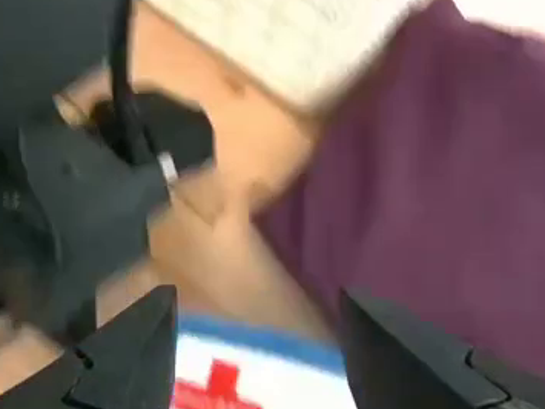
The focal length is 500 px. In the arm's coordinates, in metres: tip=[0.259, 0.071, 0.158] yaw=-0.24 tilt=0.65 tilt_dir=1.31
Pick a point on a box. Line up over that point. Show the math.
Box: at (224, 405)
Spot straight below the gripper: (237, 353)
Error right in the picture ≈ -0.006 m
Error up in the picture ≈ -0.025 m
Picture right, in the arm's axes = (cos(yaw), sin(yaw)) = (cos(-0.24), sin(-0.24)) = (0.971, -0.238)
Picture up, in the arm's axes = (-sin(yaw), cos(yaw)) = (0.238, 0.971)
Move = error right × picture right + error up × picture up = -0.006 × (0.971, -0.238) + (-0.025) × (0.238, 0.971) = (-0.012, -0.023) m
Target = tip + move = (0.259, 0.071) + (-0.012, -0.023) = (0.247, 0.048) m
Length of the move = √((-0.012)² + (-0.023)²) = 0.026 m
Already lined up (within 0.02 m)? 0.026 ≥ 0.02, so no
